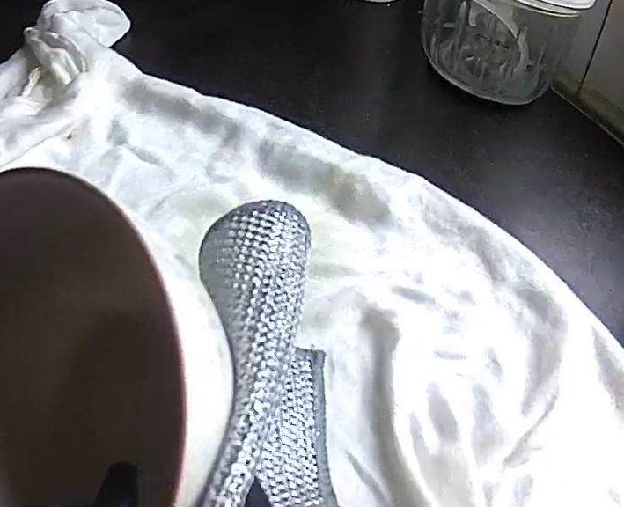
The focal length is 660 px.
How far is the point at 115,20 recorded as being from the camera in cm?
36.8

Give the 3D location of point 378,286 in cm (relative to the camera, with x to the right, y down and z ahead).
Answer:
(2.5, 1.2, 25.0)

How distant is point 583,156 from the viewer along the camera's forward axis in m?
0.351

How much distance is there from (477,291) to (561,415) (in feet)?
0.203

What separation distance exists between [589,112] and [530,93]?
53 mm

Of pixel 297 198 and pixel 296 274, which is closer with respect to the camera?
pixel 296 274

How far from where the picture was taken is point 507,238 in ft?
0.902

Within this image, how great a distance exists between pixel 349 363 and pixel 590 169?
206mm

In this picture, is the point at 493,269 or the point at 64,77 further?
the point at 64,77

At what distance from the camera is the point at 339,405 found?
0.697 ft

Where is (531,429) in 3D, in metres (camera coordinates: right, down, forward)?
(0.077, 0.058, 0.214)

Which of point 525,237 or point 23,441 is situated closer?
point 23,441

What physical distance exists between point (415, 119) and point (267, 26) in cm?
12.0

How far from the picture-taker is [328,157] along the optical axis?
0.950 feet

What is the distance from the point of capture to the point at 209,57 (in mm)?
362

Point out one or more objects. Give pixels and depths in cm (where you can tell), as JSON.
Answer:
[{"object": "bowl", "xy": [56, 356]}, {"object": "white cloth", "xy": [444, 339], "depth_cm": 23.9}, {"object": "dark counter", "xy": [488, 128], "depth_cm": 35.3}, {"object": "lidded glass jar", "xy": [501, 13]}, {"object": "silver mesh scouring cloth", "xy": [259, 321]}]

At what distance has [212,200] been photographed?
0.270 meters

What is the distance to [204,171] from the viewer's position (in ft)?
0.941
